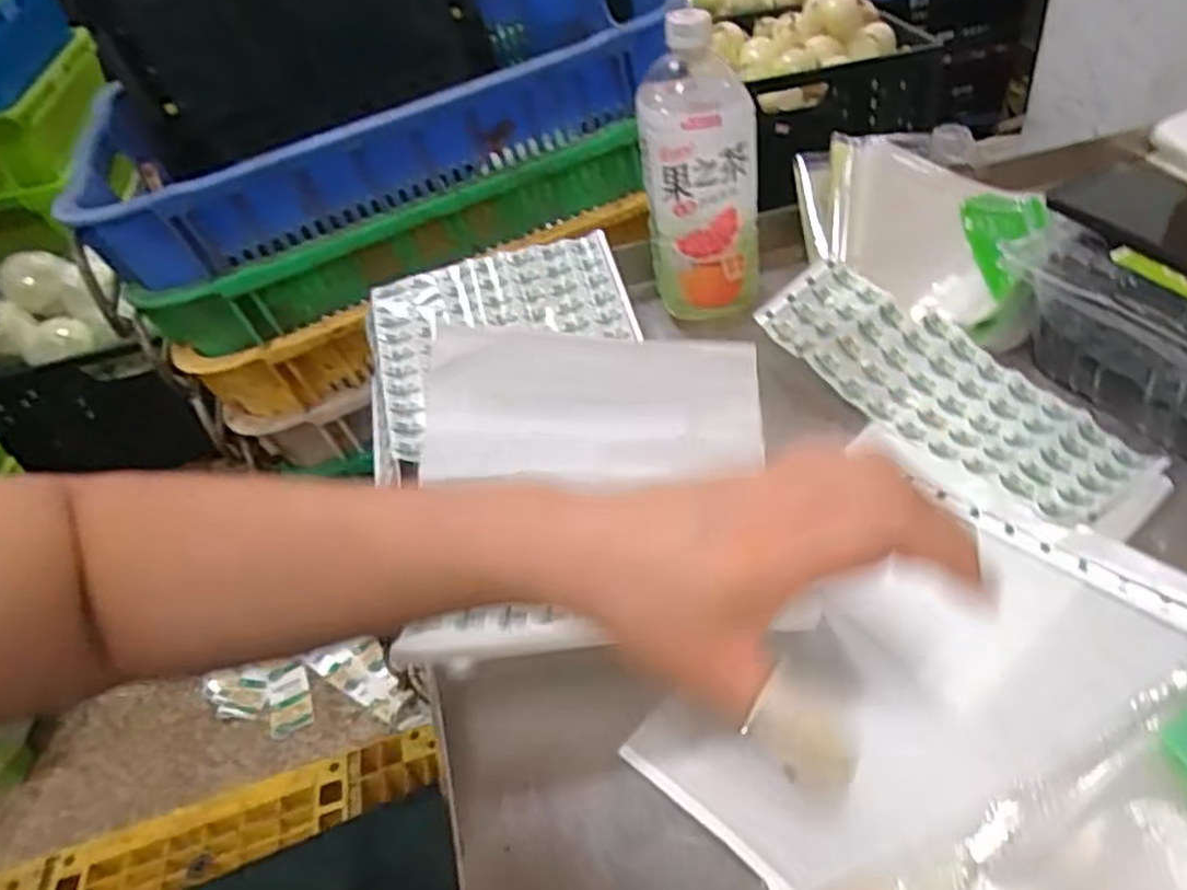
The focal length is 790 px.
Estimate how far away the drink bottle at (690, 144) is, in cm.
59.4
